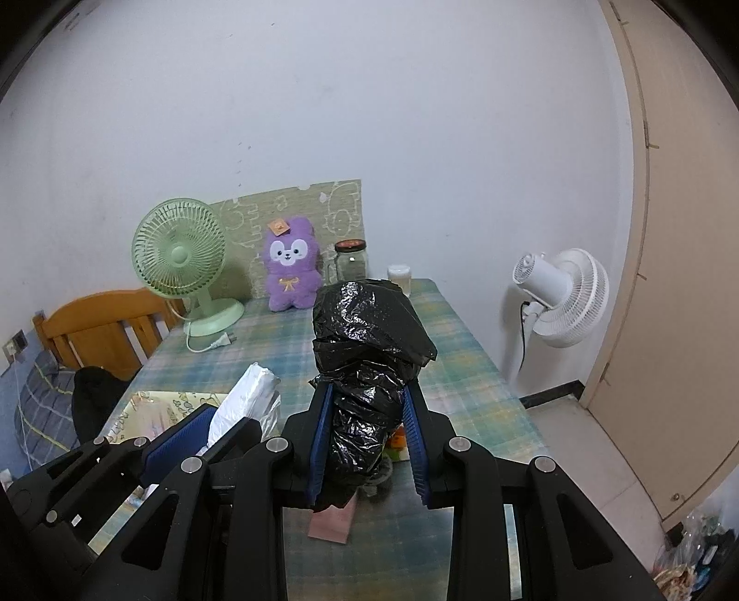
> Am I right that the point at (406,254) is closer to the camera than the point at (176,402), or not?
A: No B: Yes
A: No
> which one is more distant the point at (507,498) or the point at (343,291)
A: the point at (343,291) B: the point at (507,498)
A: the point at (343,291)
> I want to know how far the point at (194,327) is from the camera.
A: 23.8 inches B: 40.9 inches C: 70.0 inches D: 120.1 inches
A: 23.8 inches
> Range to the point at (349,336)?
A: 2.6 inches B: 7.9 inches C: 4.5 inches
C: 4.5 inches
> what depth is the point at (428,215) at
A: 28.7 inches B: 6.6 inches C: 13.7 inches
A: 28.7 inches
